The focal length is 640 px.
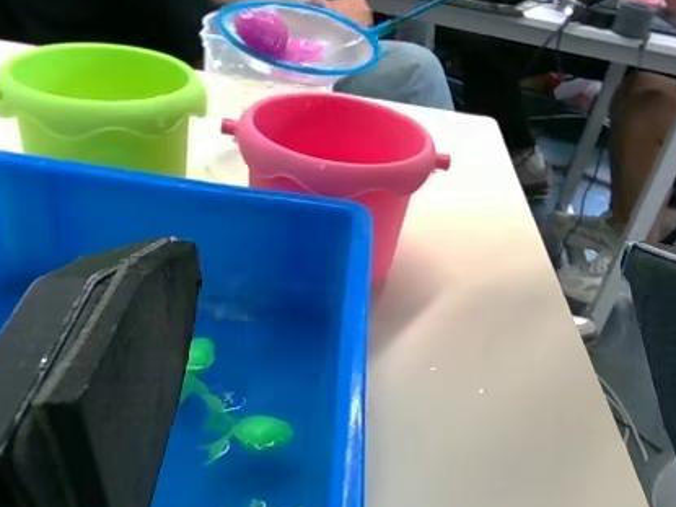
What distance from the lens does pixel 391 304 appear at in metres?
0.386

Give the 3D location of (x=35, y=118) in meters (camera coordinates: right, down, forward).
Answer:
(-0.161, -0.071, 0.352)

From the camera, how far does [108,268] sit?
76mm

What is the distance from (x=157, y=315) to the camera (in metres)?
0.080

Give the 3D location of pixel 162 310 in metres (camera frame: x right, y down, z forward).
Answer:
(-0.023, 0.007, 0.082)

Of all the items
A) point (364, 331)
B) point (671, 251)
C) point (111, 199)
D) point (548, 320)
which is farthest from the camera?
point (548, 320)

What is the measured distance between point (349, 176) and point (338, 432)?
0.530 ft

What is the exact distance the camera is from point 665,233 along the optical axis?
5.988ft

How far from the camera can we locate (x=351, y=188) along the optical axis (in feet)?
1.075

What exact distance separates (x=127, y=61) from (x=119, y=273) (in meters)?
0.394

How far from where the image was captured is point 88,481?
0.202 feet

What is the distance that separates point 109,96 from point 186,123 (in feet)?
0.276

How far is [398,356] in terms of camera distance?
13.60 inches

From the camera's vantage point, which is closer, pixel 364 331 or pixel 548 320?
pixel 364 331

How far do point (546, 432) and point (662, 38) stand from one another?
3.659ft

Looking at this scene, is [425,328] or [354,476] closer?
[354,476]

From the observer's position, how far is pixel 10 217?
324 millimetres

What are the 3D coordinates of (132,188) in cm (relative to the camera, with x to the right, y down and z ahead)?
(-9.9, -3.1, 31.4)

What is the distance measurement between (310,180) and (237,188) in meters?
0.038

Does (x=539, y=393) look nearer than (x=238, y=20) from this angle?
Yes

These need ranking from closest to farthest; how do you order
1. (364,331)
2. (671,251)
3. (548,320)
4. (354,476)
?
(671,251) < (354,476) < (364,331) < (548,320)

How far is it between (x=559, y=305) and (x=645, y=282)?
34.2cm

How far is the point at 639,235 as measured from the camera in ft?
4.604
